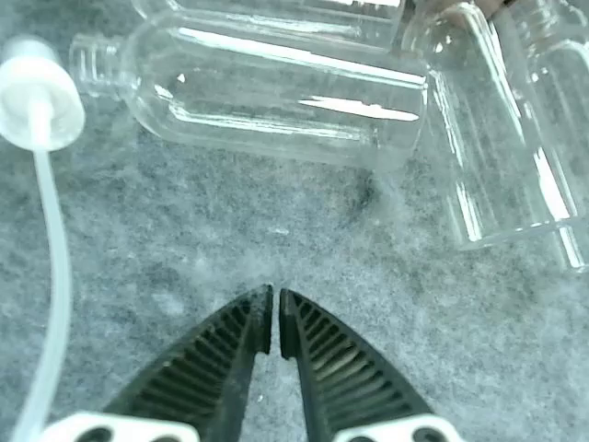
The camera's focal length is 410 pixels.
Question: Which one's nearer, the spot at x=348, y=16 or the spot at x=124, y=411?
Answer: the spot at x=124, y=411

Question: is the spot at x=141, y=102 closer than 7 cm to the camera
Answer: no

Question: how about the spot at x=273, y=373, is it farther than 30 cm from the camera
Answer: no

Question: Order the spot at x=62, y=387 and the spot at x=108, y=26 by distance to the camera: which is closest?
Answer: the spot at x=62, y=387

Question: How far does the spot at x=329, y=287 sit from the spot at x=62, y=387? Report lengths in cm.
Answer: around 9.1 cm

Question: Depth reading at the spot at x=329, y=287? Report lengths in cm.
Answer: around 15.2 cm

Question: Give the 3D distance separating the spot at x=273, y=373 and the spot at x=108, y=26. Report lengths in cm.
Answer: around 14.2 cm

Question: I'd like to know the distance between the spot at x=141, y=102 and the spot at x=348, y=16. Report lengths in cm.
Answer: around 9.5 cm

